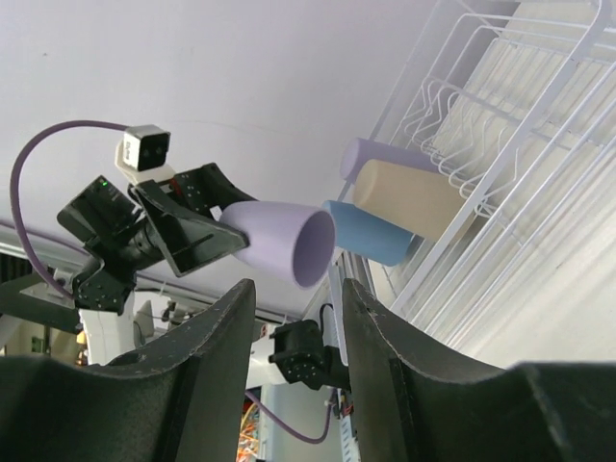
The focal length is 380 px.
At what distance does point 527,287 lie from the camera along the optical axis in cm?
37.1

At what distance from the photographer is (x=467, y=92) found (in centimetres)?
53.1

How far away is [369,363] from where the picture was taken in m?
0.089

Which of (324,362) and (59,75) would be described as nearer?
(324,362)

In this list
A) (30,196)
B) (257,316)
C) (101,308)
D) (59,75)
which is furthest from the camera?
(257,316)

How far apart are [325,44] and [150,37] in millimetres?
281

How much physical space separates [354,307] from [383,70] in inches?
23.94

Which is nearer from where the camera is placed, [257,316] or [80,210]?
[80,210]

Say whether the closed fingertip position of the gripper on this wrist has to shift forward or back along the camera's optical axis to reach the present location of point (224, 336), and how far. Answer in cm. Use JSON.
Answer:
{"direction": "back", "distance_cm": 6.0}

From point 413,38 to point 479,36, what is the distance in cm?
10.1

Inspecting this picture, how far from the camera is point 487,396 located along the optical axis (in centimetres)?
4.0

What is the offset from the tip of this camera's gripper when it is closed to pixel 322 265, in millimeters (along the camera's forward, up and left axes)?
(209, -9, -18)

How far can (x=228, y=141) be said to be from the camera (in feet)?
2.313

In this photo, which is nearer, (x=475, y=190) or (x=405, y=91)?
(x=475, y=190)

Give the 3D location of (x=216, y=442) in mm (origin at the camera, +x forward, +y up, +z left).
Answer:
(81, -45, 20)

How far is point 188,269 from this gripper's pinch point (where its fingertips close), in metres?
0.246

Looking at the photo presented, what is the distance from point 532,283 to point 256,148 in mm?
515

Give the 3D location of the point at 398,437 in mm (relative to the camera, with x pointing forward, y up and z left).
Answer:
(63, -34, -15)

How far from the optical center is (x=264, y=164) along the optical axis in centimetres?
73.3

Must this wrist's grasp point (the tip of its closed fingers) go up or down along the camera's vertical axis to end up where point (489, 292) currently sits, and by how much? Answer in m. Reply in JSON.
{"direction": "down", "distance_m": 0.044}

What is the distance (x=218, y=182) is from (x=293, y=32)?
319 millimetres

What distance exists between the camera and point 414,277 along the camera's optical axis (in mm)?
358

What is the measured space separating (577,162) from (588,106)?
58 mm

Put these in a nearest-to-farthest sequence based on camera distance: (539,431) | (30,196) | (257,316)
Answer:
(539,431)
(30,196)
(257,316)

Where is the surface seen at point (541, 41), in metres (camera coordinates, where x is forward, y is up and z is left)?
(0.457, 0.236, -0.286)

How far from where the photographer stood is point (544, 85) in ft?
1.417

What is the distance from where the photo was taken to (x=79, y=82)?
63.6 cm
